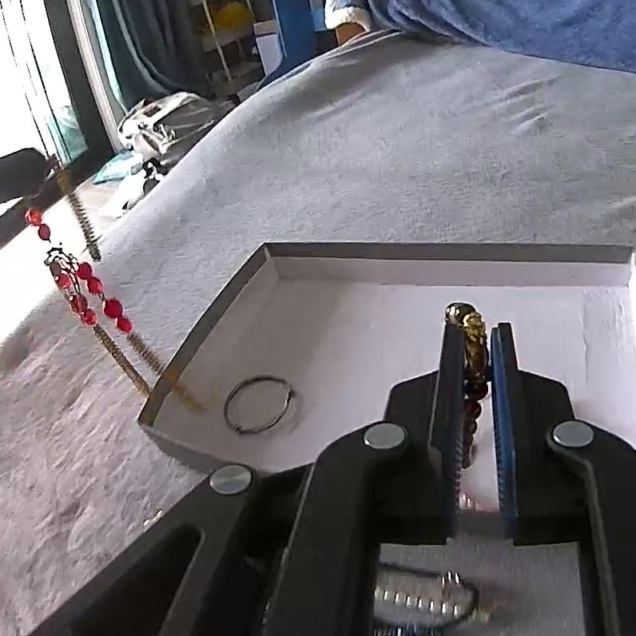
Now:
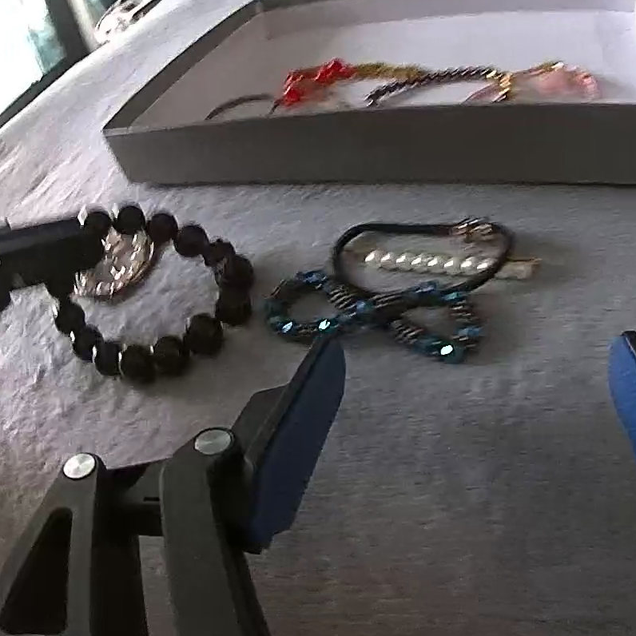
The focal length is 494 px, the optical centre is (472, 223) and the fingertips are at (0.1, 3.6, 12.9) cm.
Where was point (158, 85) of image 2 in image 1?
[179, 364]
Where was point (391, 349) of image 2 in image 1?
out of view
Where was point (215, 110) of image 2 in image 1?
[232, 392]
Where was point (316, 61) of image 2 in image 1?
[325, 338]
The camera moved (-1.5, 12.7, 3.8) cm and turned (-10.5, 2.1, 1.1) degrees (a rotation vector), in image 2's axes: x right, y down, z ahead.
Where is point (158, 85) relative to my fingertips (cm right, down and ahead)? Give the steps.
In image 1: (179, 364)
Lens distortion: too large to triangulate
Estimated depth ≈ 24.6 cm
Right of the camera ≈ -19.0 cm
Down from the camera ≈ -8.3 cm
From the fingertips = (right, down, depth) - fingertips = (-19.0, -8.3, 24.6) - (0.1, 3.6, 12.9) = (-19.1, -11.9, 11.7) cm
Is that point where the fingertips would close? no
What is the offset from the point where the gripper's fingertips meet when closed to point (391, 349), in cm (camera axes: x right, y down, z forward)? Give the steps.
In image 1: out of view, so can't triangulate
Estimated depth ≈ 14.5 cm
Right of the camera ≈ -2.5 cm
Down from the camera ≈ 3.8 cm
From the fingertips = (right, down, depth) - fingertips = (-2.5, 3.8, 14.5) - (0.1, 3.6, 12.9) = (-2.6, 0.2, 1.6) cm
Is that point where the fingertips would close? maybe
